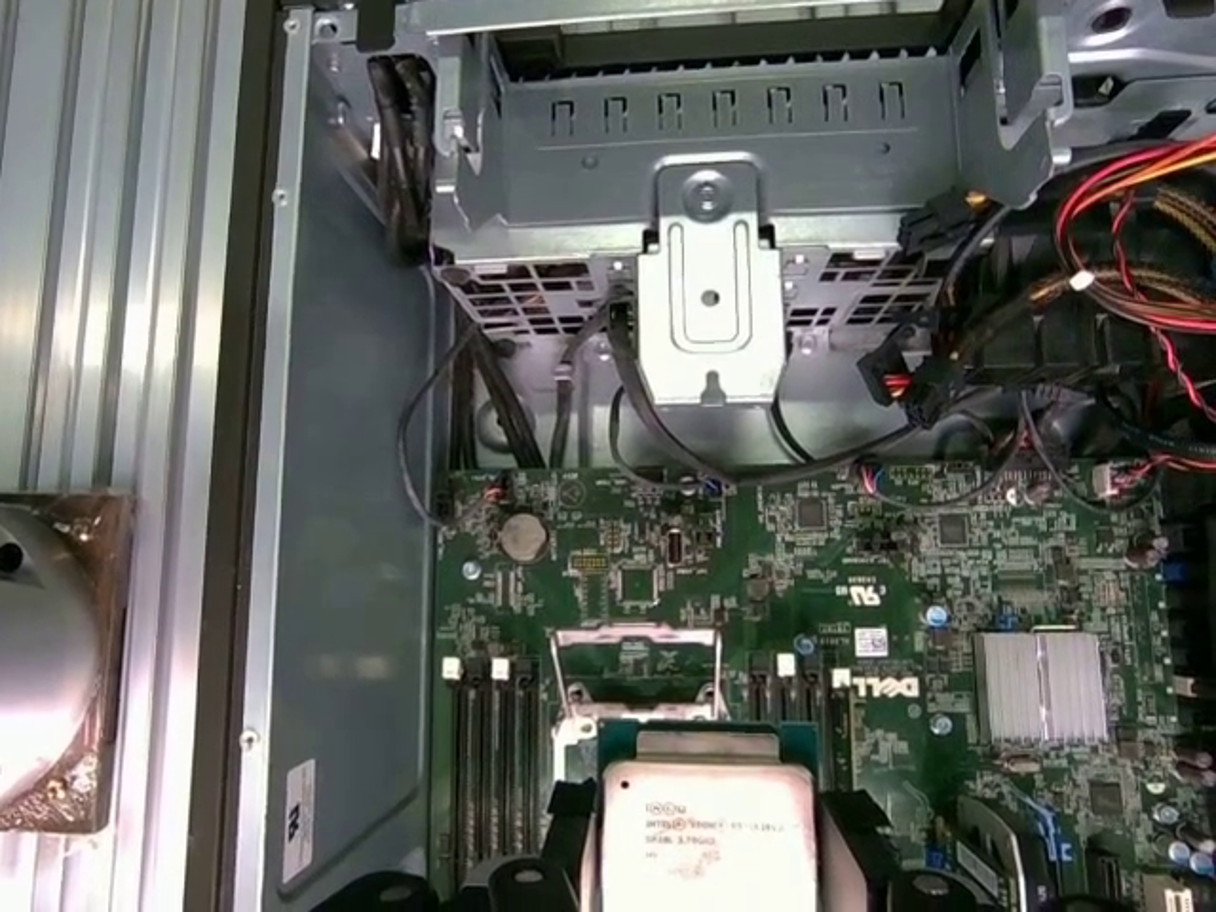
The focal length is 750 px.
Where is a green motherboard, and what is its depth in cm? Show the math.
Position in the image: (846, 603)
Opposite edges: (434, 675), (1170, 686)
Size in pixels = √((1170 − 434)² + (686 − 675)²) = 736 px
Real size ≈ 29.5 cm
Distance from the camera = focal length × real size / size in pixels = 750 × 29.5 / 736 = 30.1 cm
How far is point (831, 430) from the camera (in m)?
0.334
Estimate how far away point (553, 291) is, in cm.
29.0
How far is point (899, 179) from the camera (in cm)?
24.8
